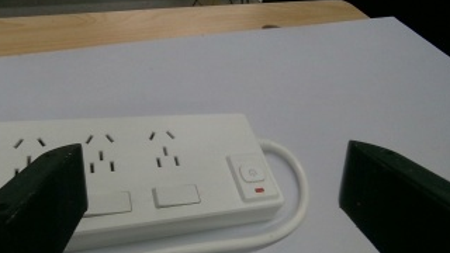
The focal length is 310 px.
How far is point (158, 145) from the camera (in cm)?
21.7
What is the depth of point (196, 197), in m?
0.20
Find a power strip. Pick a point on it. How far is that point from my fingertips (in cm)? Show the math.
Where the fingertips would meet: pixel (207, 159), depth ≈ 11.4 cm
Power strip: pixel (180, 179), depth ≈ 20.3 cm
Ahead = object depth - fingertip depth = 20.3 - 11.4 = 8.9 cm
Right of the fingertips ≈ -1.0 cm
Down from the fingertips ≈ 1.9 cm
Distance = √(ahead² + right² + down²) = √(8.9² + (-1.0)² + 1.9²) = 9.2 cm
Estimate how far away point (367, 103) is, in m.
0.35
